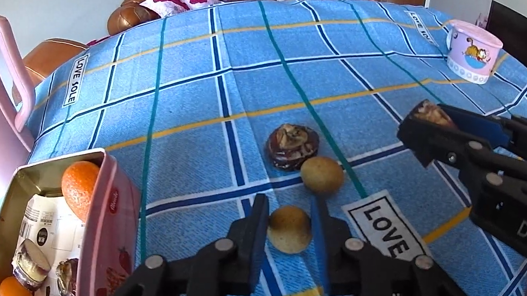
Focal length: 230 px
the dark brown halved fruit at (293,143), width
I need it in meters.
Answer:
I'd put it at 0.037 m.
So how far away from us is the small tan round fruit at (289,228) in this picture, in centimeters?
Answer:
Maybe 11.4 cm.
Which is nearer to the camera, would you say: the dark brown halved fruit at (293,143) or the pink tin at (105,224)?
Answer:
The pink tin is the nearer one.
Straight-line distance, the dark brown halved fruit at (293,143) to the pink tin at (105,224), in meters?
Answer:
They're about 0.131 m apart.
